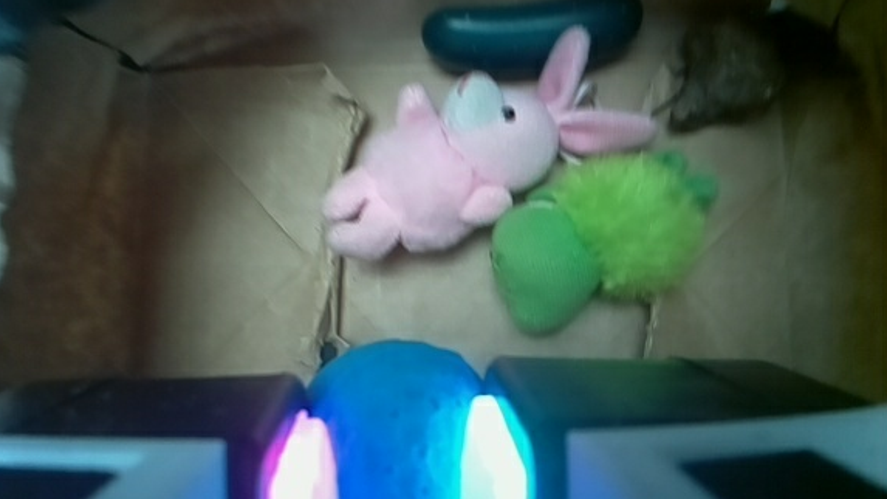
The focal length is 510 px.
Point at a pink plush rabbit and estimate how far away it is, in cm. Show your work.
Pixel: (435, 180)
Edges: (326, 220), (578, 87)
Size in the image = √((578 - 326)² + (220 - 87)²) = 285 px
True size ≈ 9.2 cm
Depth = focal length · true size / size in the image = 510 · 9.2 / 285 = 16.5 cm
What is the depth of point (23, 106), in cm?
12.5
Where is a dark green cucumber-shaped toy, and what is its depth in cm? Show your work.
Pixel: (500, 41)
Edges: (427, 50), (639, 24)
Size in the image = √((639 - 427)² + (50 - 24)²) = 214 px
True size ≈ 7.1 cm
Depth = focal length · true size / size in the image = 510 · 7.1 / 214 = 16.9 cm
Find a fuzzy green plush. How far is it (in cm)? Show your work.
Pixel: (613, 228)
Edges: (581, 164), (629, 298)
Size in the image = √((629 - 581)² + (298 - 164)²) = 142 px
True size ≈ 4.3 cm
Depth = focal length · true size / size in the image = 510 · 4.3 / 142 = 15.4 cm
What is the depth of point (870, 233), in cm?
14.6
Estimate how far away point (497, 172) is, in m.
0.155
